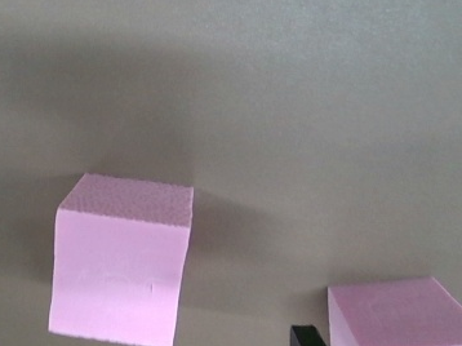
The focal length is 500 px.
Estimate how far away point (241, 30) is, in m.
0.250
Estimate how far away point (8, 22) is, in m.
0.253
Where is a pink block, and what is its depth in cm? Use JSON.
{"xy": [123, 230], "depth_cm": 21.8}
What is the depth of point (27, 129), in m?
0.266
